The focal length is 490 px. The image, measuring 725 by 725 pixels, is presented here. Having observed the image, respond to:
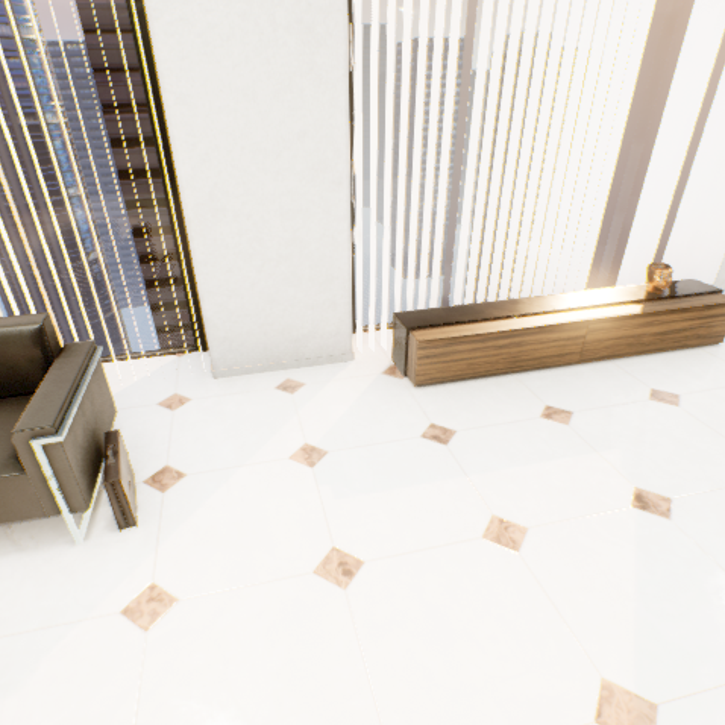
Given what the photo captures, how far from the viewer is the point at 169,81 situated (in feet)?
8.28

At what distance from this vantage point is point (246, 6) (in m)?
2.48

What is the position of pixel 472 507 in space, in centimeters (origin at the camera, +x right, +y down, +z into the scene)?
(51, 69, 227)

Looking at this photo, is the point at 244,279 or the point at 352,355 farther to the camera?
the point at 352,355

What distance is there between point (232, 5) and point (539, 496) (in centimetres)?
282

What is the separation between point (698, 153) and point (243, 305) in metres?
3.75

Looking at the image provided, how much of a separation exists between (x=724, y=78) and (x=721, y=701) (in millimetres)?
4170

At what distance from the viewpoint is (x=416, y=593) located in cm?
186

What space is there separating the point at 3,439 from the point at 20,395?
0.36 metres

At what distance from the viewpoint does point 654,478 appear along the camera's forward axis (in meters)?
2.45

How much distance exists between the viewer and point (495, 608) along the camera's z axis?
1806 mm

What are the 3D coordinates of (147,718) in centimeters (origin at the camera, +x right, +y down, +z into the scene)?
(-68, 113, 145)

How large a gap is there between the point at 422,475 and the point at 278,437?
0.85 meters

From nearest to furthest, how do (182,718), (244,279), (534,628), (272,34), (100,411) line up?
(182,718) < (534,628) < (100,411) < (272,34) < (244,279)

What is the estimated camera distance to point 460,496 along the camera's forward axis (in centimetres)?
233

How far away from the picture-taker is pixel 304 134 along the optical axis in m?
2.81

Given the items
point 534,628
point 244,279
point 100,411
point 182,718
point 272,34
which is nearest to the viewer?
point 182,718

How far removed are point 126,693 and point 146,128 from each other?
194 ft

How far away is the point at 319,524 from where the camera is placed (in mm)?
2168

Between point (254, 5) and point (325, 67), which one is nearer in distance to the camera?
point (254, 5)

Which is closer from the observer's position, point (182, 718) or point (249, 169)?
point (182, 718)

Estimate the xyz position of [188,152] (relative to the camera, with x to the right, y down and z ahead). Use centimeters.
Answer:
(-96, -114, 269)

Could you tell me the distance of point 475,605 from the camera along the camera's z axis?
182cm
